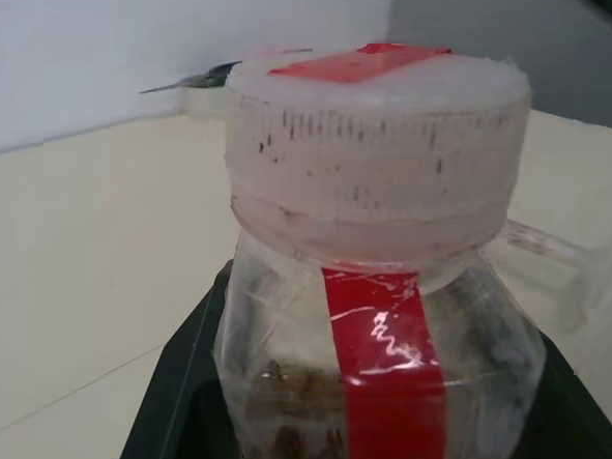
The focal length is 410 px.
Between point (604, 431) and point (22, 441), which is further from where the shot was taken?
point (22, 441)
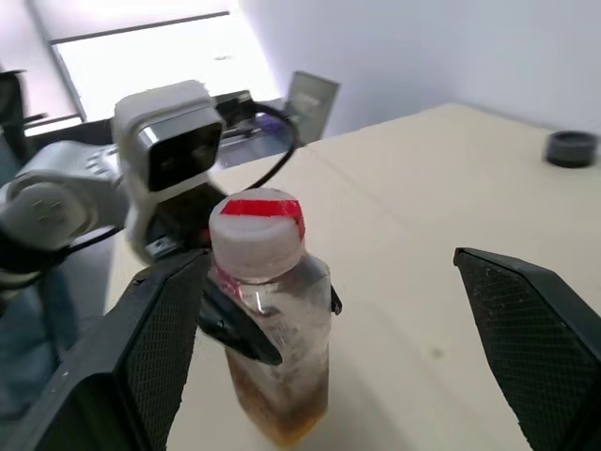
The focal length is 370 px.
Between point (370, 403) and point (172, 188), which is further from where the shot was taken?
point (370, 403)
